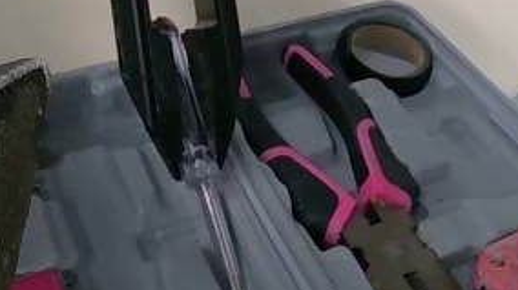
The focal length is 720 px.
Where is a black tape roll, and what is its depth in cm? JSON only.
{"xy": [376, 48], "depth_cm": 32.6}
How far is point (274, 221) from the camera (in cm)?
24.2
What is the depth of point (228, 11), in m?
0.243
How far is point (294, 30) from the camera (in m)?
0.322
